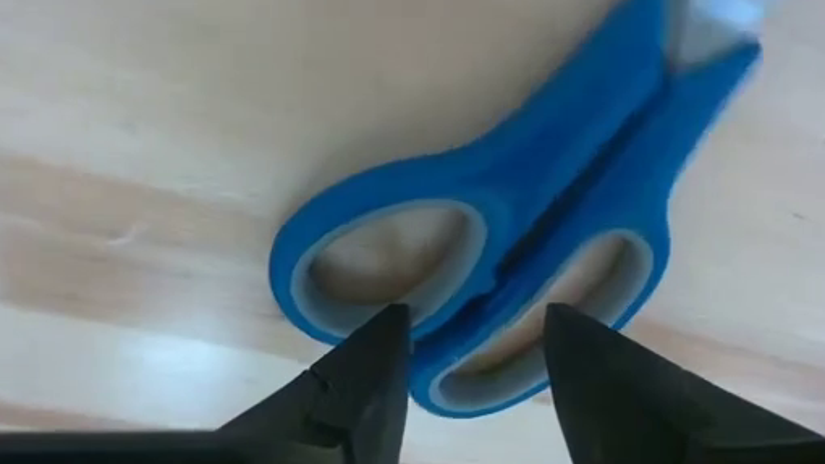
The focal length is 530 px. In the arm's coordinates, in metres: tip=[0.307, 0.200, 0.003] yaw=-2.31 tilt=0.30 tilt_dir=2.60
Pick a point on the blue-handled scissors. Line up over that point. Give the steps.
Blue-handled scissors: pixel (511, 269)
Spot straight below the gripper: (476, 312)
Offset right in the picture ≈ 0.008 m
Offset up in the picture ≈ 0.010 m
Picture right, in the arm's axes = (cos(yaw), sin(yaw)) = (cos(-2.31), sin(-2.31)) = (-0.674, -0.739)
Picture up, in the arm's axes = (-sin(yaw), cos(yaw)) = (0.739, -0.674)
Move = offset right · picture right + offset up · picture up = 0.008 · (-0.674, -0.739) + 0.010 · (0.739, -0.674) = (0.002, -0.013) m
Goal = tip + move = (0.307, 0.200) + (0.002, -0.013) = (0.309, 0.187) m
Distance to move = √(0.002² + (-0.013)²) = 0.013 m
Lined up to begin with (within 0.02 m)? 0.013 < 0.02, so yes
